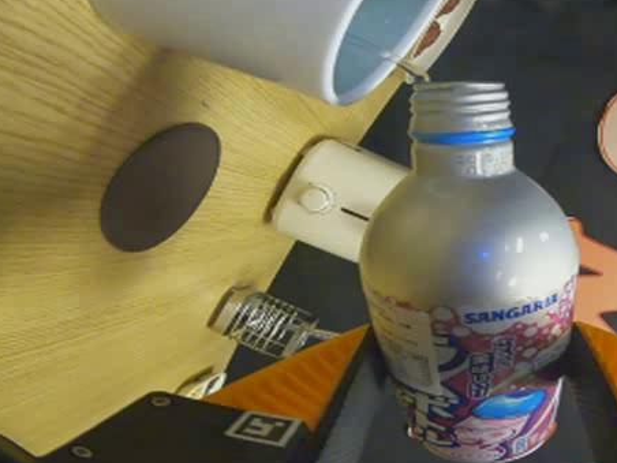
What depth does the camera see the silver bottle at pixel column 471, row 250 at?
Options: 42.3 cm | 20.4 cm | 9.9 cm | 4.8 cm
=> 9.9 cm
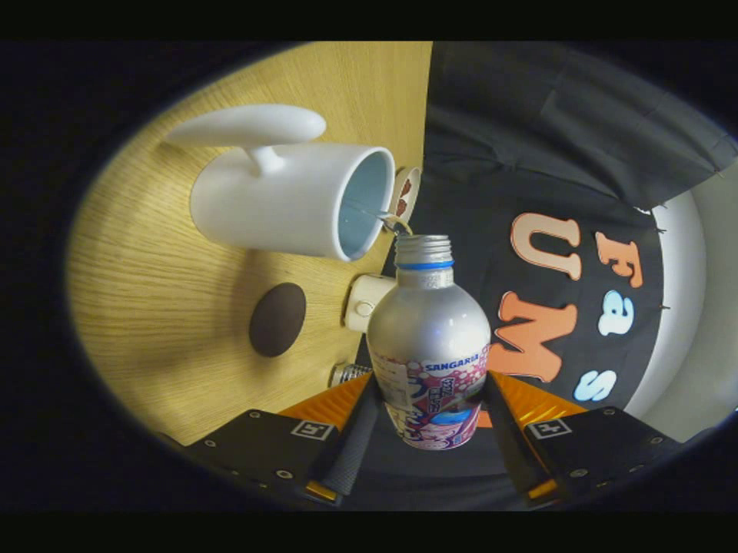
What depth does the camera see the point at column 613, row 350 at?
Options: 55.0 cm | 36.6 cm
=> 55.0 cm
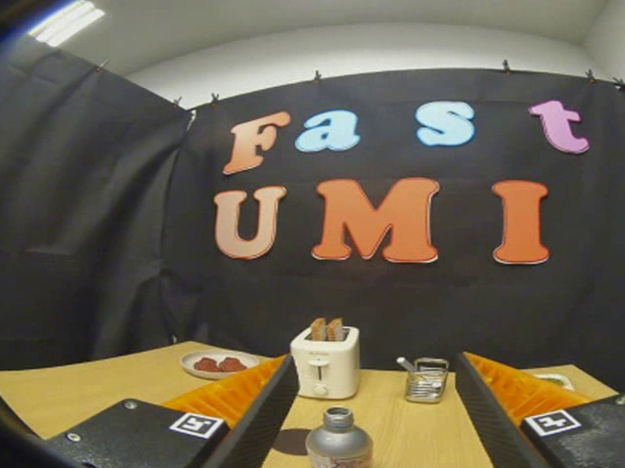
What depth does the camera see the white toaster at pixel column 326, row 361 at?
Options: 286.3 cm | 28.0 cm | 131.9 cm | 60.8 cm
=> 60.8 cm
